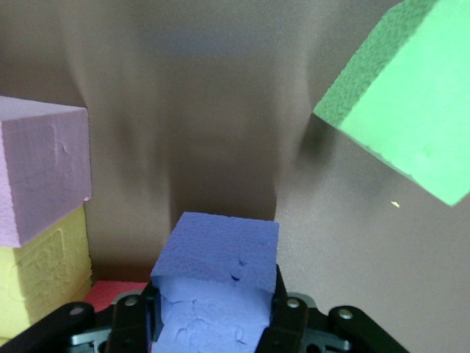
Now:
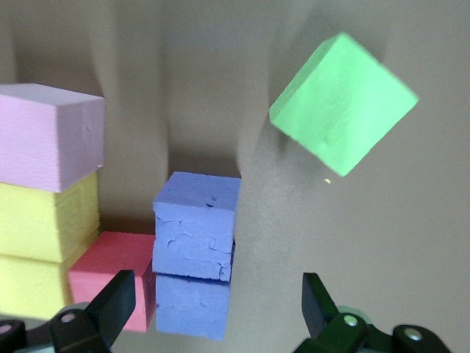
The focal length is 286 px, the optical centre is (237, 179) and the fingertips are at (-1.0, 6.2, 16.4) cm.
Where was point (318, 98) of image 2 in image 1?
[418, 79]
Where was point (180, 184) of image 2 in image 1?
[192, 235]
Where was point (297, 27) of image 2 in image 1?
out of view
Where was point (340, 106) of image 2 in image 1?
[453, 95]
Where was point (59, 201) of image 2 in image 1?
[24, 257]
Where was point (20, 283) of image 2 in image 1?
out of view
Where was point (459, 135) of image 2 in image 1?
out of view
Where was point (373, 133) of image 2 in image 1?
out of view
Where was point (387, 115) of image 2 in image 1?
out of view
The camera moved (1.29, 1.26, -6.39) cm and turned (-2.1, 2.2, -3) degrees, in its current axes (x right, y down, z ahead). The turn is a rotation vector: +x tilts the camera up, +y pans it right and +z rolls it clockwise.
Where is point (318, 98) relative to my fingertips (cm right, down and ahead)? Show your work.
In image 1: (418, 79)
Lens distortion: small
Without the rotation = (418, 79) rotated by (2.1, -2.2, 3) degrees = (410, 79)
Shift in x = 410 - 318 = 92 px
Pixels from centre = 410 - 237 = 173 px
Depth = (focal length * move right - pixels from centre * move ahead) / shift = (286 * 1.29 - 173 * (-6.39)) / 92 = (368.94 - (-1105.47)) / 92 = 1474.41 / 92 = 16.0 cm
Right of the camera = (x - centre x) * depth / focal length = (318 - 237) * 16.0 / 286 = 4.5 cm
Down from the camera = (y - centre y) * depth / focal length = (98 - 179) * 16.0 / 286 = -4.5 cm
Offset = (right, down, depth) - fingertips = (4.5, -4.5, 16.0) - (-1.0, 6.2, 16.4) = (5.5, -10.7, -0.4) cm
If I closed now, would that point be between the fingertips? no
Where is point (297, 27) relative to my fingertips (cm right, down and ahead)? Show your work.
In image 1: out of view, so can't triangulate
Estimated depth ~ 20.2 cm
Right of the camera ~ 4.3 cm
Down from the camera ~ -10.9 cm
Offset = (right, down, depth) - fingertips = (4.3, -10.9, 20.2) - (-1.0, 6.2, 16.4) = (5.3, -17.1, 3.8) cm
If I closed now, would that point be between the fingertips? no
